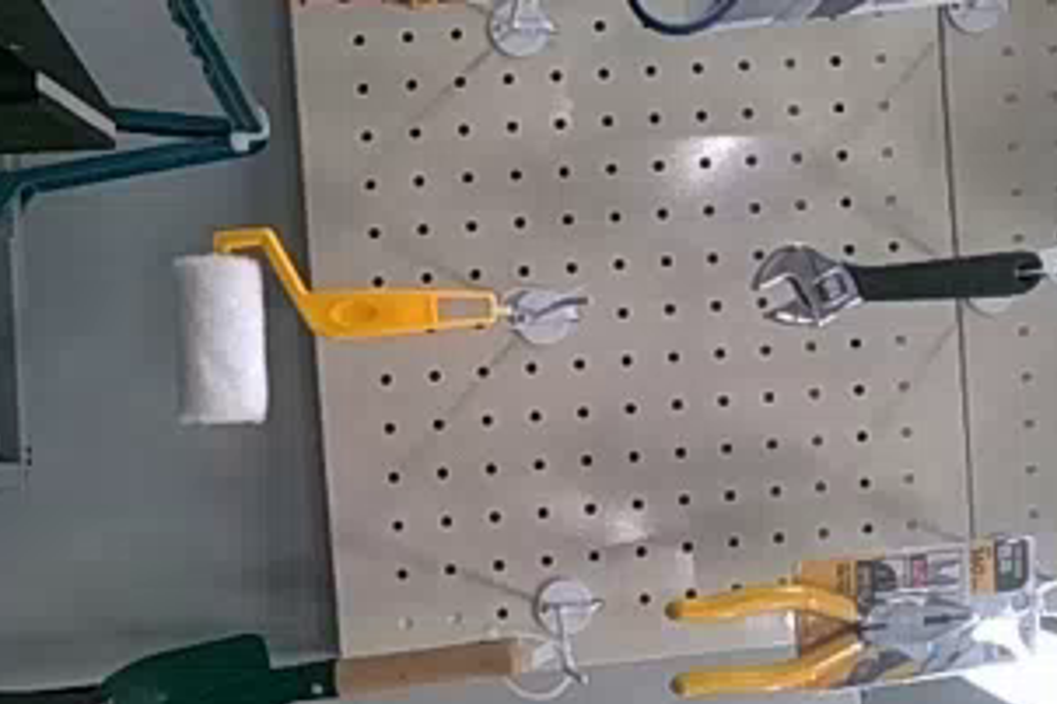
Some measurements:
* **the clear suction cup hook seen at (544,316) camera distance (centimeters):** 44.9
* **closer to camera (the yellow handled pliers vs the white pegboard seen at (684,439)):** yellow handled pliers
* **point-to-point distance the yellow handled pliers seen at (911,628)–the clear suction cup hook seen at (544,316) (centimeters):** 25.6
